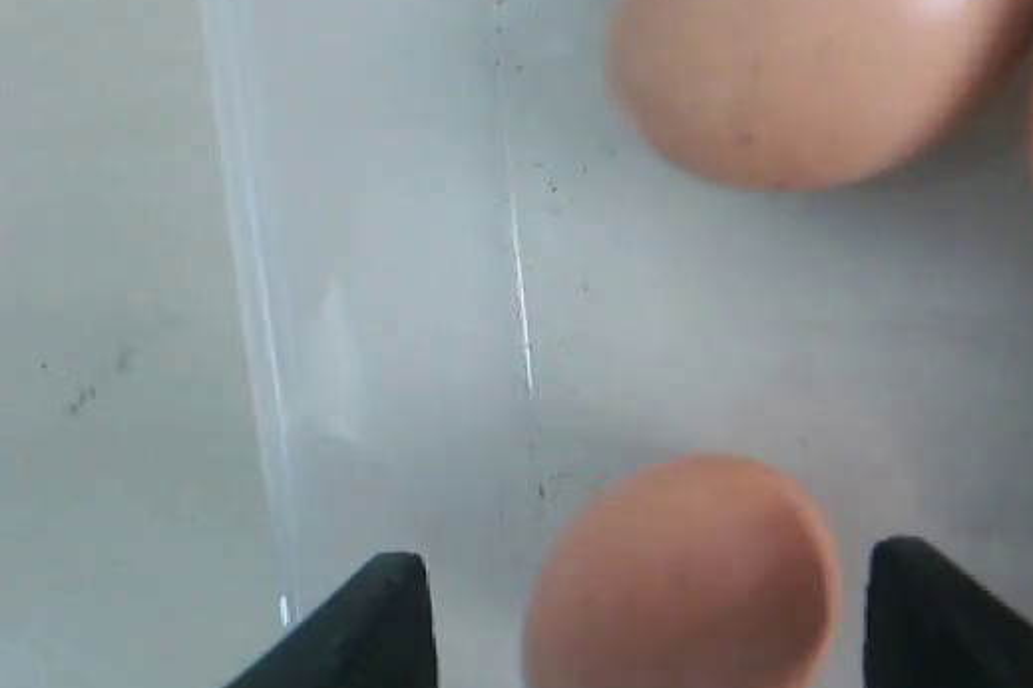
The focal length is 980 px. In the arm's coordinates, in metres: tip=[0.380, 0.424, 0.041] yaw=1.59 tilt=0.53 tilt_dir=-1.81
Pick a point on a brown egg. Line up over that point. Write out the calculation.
Brown egg: pixel (677, 613)
Spot straight below the gripper: (710, 561)
Gap right in the picture ≈ -0.003 m
Gap up in the picture ≈ -0.007 m
Picture right, in the arm's axes = (cos(yaw), sin(yaw)) = (cos(1.59), sin(1.59)) = (-0.019, 1.000)
Picture up, in the arm's axes = (-sin(yaw), cos(yaw)) = (-1.000, -0.019)
Move = gap right · picture right + gap up · picture up = -0.003 · (-0.019, 1.000) + (-0.007) · (-1.000, -0.019) = (0.007, -0.003) m
New position = tip + move = (0.380, 0.424) + (0.007, -0.003) = (0.387, 0.421) m
Distance to move = √(0.007² + (-0.003)²) = 0.008 m
Lined up to begin with (within 0.02 m)? 0.008 < 0.02, so yes
